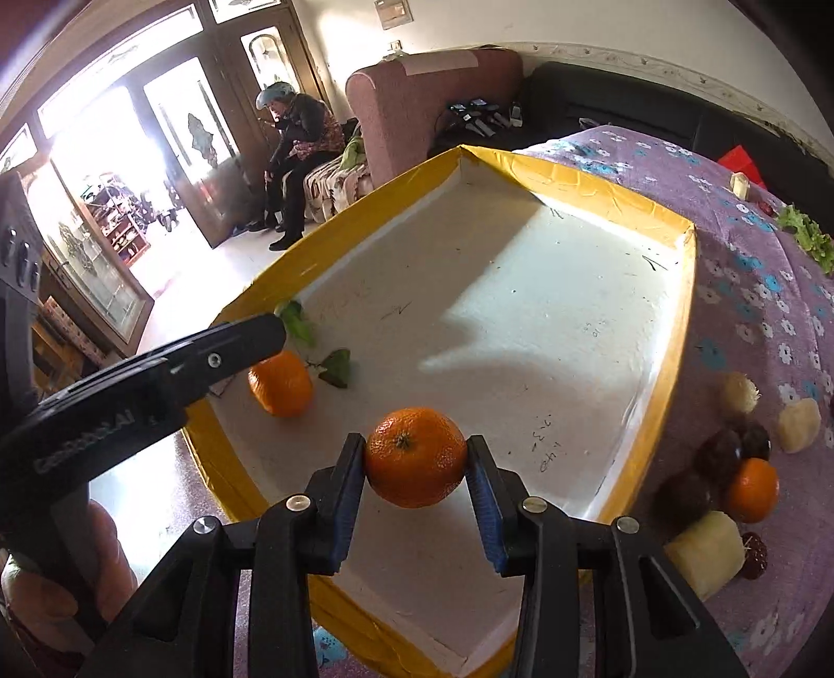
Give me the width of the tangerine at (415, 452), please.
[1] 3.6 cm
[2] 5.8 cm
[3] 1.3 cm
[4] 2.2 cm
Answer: 1
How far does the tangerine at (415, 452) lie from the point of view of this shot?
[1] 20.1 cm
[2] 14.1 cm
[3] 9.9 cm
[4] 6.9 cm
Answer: 3
